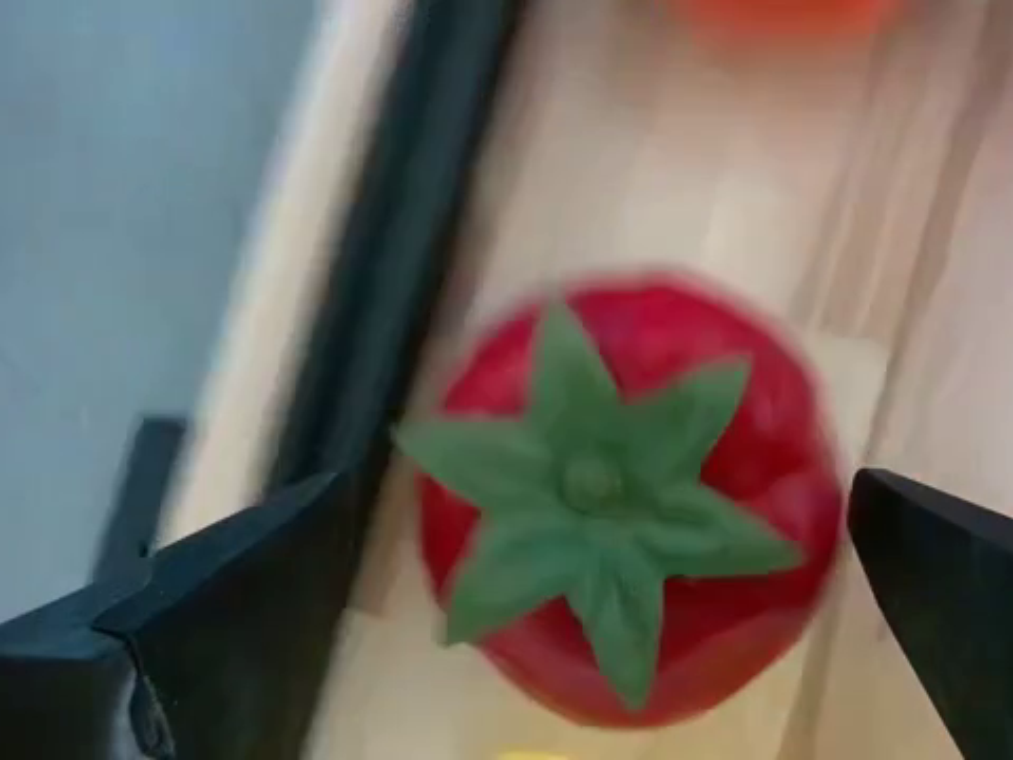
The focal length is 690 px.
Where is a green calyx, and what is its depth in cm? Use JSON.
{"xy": [604, 518], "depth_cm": 8.4}
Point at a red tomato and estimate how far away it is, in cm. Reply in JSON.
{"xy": [661, 328], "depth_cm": 9.1}
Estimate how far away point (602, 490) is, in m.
0.083
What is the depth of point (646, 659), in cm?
8.0
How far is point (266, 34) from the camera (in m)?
1.071
